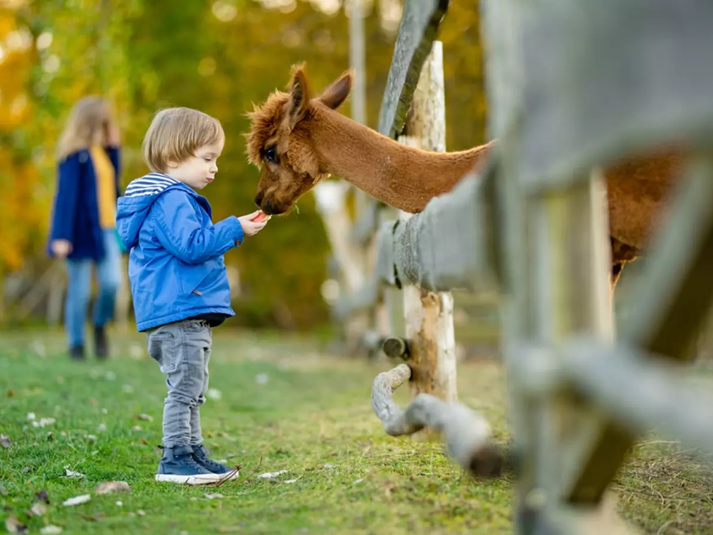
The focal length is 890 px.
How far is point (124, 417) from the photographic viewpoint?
487 centimetres

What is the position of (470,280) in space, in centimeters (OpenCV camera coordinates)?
(29, 3, 226)

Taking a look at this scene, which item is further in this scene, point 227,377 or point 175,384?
point 227,377

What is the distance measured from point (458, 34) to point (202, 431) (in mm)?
7297

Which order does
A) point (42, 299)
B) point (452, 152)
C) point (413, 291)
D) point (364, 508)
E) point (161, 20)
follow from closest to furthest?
point (364, 508), point (452, 152), point (413, 291), point (161, 20), point (42, 299)

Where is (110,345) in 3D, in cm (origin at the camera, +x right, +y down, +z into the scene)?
(-290, 92, 1052)

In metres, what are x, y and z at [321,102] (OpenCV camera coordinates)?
(-0.16, -0.76, 4.14)

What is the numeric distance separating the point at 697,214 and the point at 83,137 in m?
6.81

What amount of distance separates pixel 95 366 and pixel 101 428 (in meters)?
2.93

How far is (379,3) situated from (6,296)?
35.4 ft

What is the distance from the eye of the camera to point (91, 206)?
759 cm

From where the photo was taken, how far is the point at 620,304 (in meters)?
11.4

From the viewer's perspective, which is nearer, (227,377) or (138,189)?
(138,189)

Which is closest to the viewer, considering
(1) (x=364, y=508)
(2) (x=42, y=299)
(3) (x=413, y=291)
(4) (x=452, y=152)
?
(1) (x=364, y=508)

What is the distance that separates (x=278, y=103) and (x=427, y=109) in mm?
775

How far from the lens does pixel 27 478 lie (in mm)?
3292

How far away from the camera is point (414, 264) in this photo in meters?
2.99

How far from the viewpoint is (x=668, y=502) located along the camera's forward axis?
298 cm

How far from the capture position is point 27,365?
278 inches

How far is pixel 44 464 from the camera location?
3.57 metres

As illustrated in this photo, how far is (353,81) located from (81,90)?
916 centimetres

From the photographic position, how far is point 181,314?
3517 mm

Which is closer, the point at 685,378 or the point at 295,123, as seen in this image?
the point at 685,378
